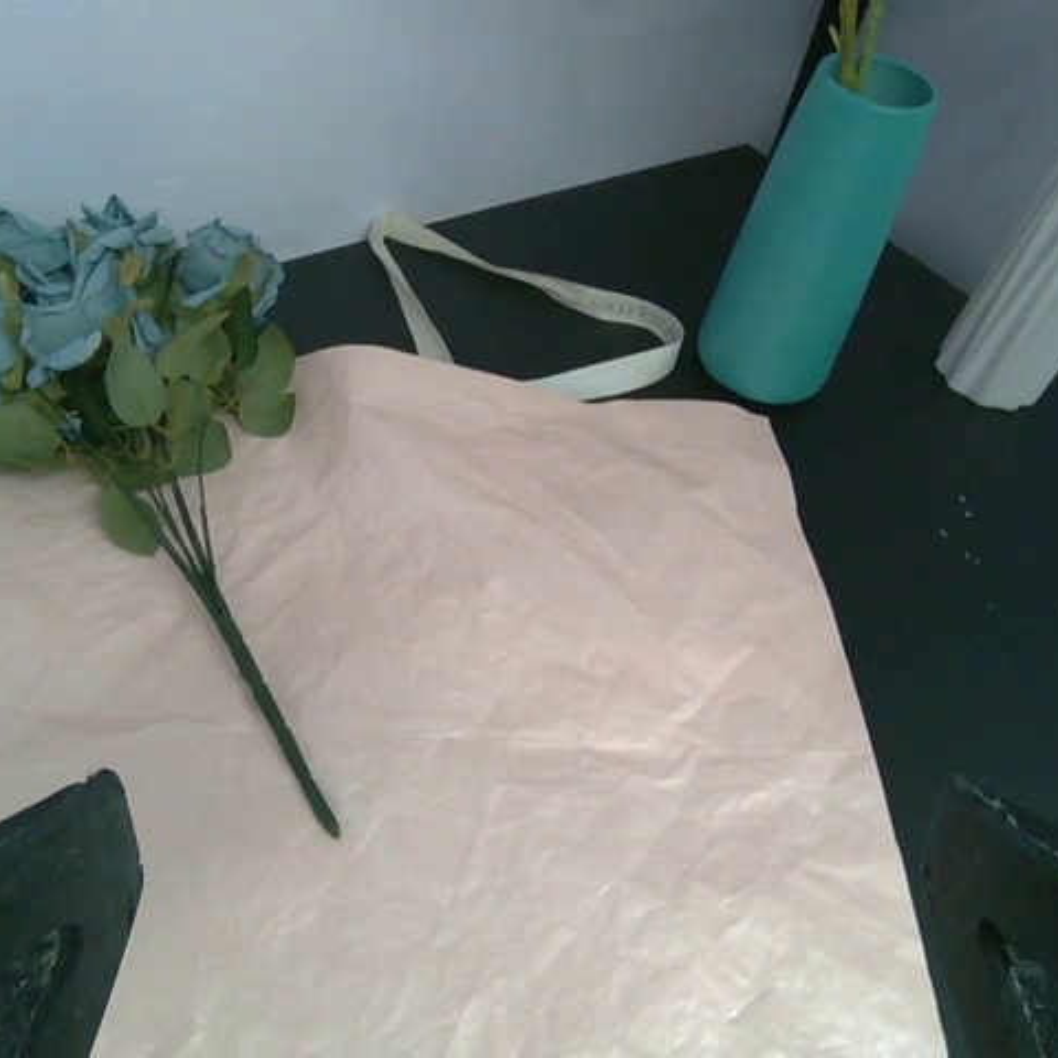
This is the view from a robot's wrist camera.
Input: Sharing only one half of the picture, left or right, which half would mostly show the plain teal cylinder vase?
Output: Right
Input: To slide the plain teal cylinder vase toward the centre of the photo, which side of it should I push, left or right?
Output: Right
